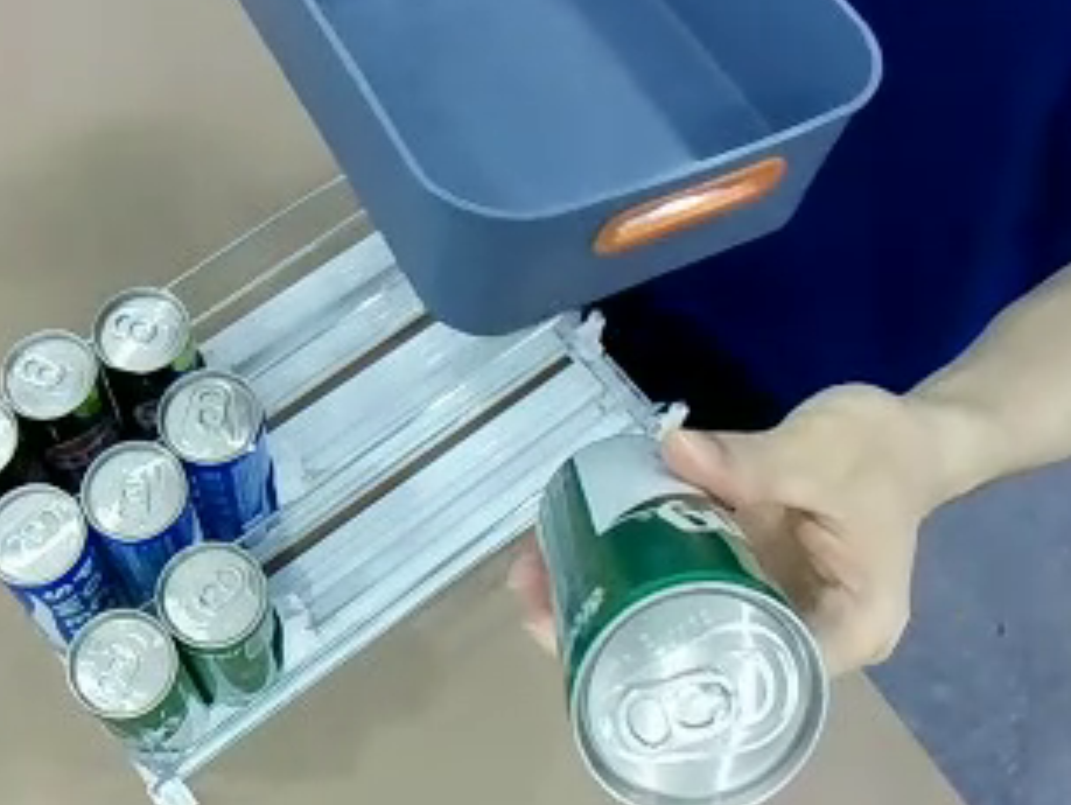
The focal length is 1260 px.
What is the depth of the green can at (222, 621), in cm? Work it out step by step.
Physical size ≈ 4.5 cm
Endpoints: (179, 643), (267, 599)
Size in pixels = √((267 − 179)² + (643 − 599)²) = 98 px
Depth = focal length × physical size / size in pixels = 1260 × 4.5 / 98 = 57.9 cm
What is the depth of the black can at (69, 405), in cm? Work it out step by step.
Physical size ≈ 4.9 cm
Endpoints: (21, 428), (106, 388)
Size in pixels = √((106 − 21)² + (428 − 388)²) = 94 px
Depth = focal length × physical size / size in pixels = 1260 × 4.9 / 94 = 65.7 cm
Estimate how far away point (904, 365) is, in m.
0.723
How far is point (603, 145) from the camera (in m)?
0.535
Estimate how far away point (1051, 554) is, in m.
1.689
